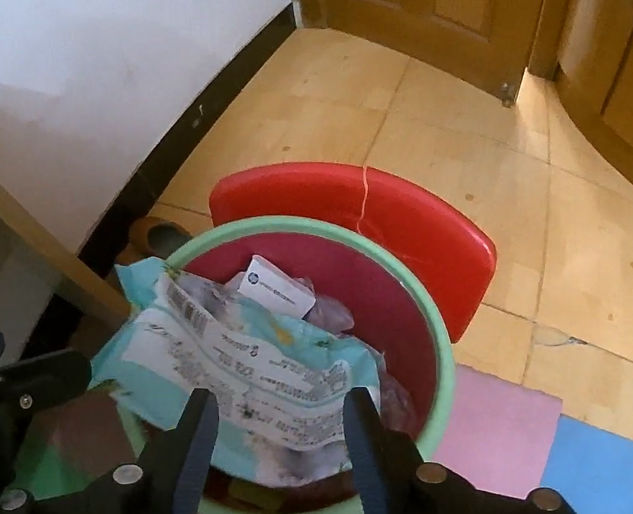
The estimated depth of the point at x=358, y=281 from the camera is 351 millimetres.
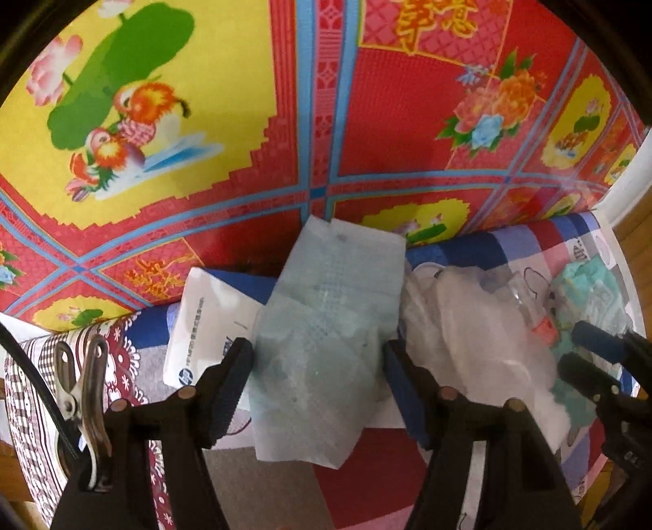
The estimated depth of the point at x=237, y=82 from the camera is 55 millimetres.
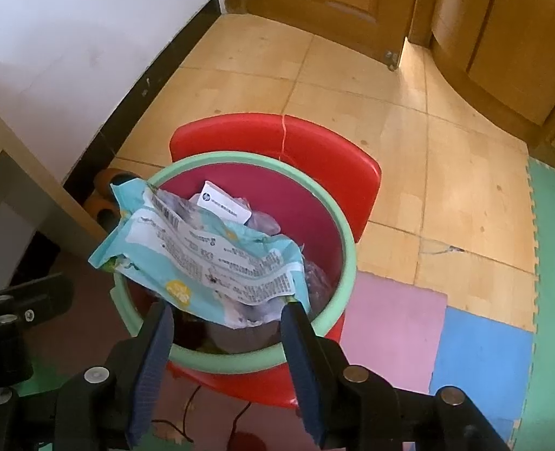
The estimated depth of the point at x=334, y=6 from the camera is 1115 millimetres.
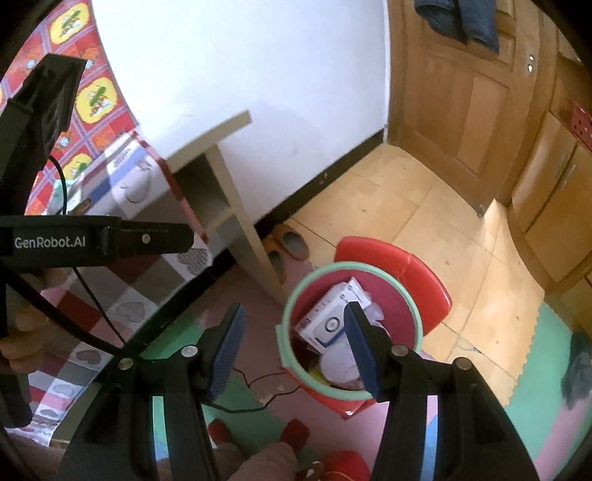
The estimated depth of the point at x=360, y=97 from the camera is 1037 millimetres.
